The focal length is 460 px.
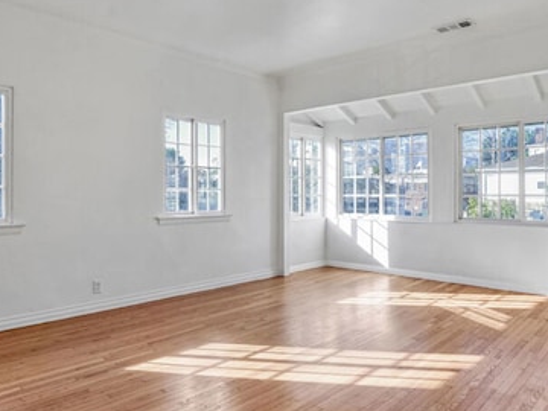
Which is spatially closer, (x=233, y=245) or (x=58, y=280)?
(x=58, y=280)

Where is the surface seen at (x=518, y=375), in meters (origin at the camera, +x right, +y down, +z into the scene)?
(1.62, 1.13, 3.16)

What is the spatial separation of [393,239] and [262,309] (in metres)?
2.90

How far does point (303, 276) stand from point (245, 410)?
4.24m

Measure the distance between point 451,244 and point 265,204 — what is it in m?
2.61

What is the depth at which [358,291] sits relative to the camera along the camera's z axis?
5.77 m

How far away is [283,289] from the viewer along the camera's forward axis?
5838 millimetres

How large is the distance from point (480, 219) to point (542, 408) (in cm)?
391

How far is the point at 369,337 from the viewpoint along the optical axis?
13.0 feet

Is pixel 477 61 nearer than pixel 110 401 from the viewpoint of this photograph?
No

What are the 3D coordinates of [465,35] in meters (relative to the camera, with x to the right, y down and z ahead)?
(1.98, -1.77, 4.81)

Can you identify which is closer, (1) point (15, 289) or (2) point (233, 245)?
(1) point (15, 289)

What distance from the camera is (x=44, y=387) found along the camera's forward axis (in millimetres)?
2871

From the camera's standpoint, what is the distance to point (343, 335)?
13.1 ft

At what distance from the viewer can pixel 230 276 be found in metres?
6.09

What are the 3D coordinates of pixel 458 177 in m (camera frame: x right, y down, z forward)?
(2.53, -0.39, 6.39)

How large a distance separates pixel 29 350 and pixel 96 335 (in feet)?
1.78

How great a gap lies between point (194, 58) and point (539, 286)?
5.02 meters

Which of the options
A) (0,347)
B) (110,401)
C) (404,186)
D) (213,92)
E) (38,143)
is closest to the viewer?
(110,401)

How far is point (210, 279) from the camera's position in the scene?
19.1 ft

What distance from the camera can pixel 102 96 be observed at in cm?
466

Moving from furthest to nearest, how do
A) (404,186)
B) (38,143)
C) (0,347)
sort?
(404,186), (38,143), (0,347)

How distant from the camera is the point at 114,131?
478 cm
